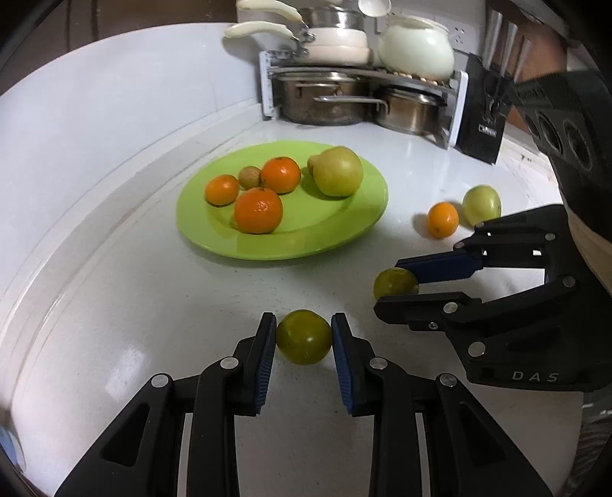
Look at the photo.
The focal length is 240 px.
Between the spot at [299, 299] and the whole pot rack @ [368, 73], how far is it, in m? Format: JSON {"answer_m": 0.41}
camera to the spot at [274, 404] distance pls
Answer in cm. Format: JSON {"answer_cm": 11}
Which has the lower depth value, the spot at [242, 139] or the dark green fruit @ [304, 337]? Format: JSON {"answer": "dark green fruit @ [304, 337]"}
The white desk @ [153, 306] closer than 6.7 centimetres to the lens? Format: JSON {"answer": false}
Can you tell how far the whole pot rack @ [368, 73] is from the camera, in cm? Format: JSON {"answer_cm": 31}
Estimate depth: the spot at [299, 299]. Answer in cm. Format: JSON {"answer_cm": 16}
